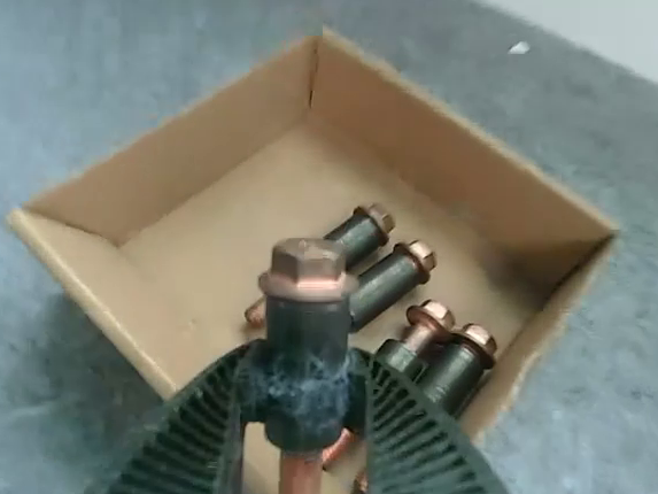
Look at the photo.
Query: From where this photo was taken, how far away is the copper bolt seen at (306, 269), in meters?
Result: 0.097
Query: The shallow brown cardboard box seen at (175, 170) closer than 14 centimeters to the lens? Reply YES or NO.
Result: NO
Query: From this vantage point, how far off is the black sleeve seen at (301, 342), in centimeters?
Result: 10.0
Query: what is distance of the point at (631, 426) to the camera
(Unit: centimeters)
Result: 20.2
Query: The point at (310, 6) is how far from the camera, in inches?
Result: 12.8
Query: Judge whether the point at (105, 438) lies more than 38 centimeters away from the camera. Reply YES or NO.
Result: NO
